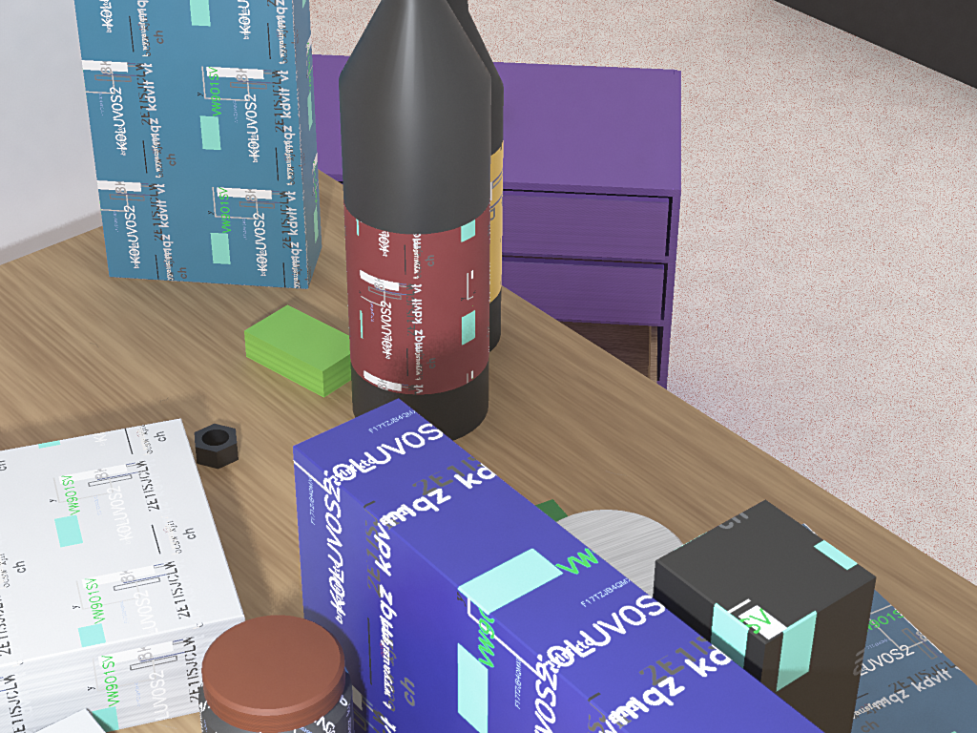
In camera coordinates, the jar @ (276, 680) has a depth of 2.9 ft.
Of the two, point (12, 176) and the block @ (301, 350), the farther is point (12, 176).
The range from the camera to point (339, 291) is 4.4 ft.
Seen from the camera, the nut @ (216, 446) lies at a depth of 3.9 ft.
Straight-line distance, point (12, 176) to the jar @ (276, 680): 2.3 ft.
